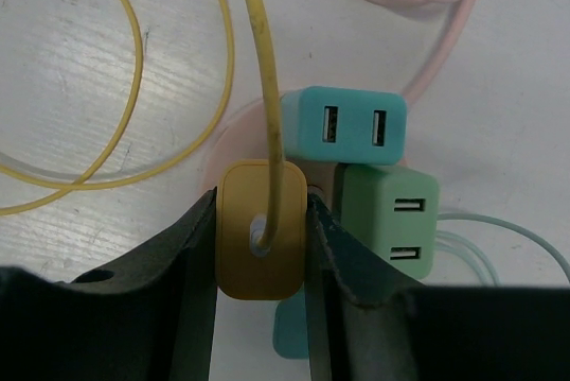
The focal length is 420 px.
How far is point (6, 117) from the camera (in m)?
0.190
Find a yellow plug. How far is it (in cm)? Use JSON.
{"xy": [270, 276], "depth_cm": 12.8}
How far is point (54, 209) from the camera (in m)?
0.197
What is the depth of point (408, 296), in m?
0.040
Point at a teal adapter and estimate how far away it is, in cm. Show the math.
Pixel: (330, 123)
Opposite edges: (340, 161), (345, 89)
Size in pixels = √((345 - 340)² + (161 - 89)²) = 72 px
True size ≈ 2.5 cm
Distance from the camera = focal length × true size / size in pixels = 420 × 2.5 / 72 = 14.6 cm
